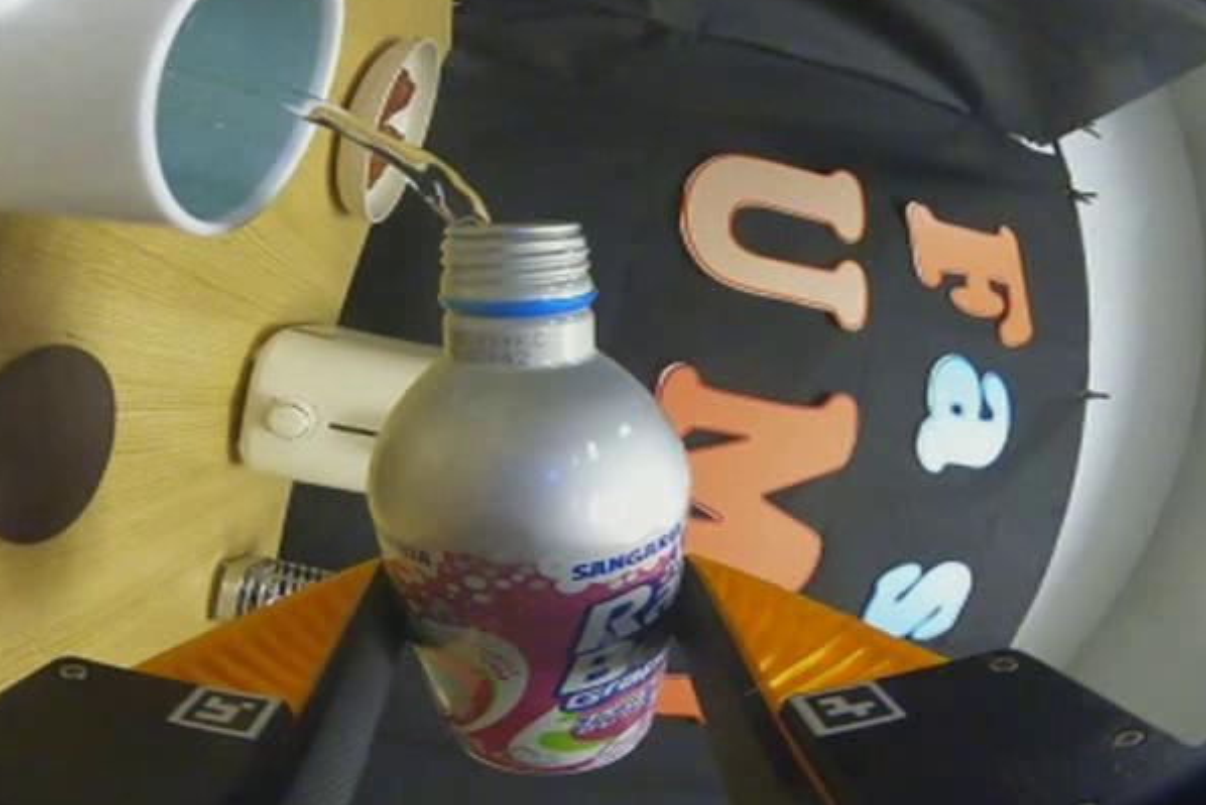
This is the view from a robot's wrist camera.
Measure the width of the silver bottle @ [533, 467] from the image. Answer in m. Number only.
0.059
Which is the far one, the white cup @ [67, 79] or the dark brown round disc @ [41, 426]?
dark brown round disc
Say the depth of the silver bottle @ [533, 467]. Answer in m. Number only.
0.105
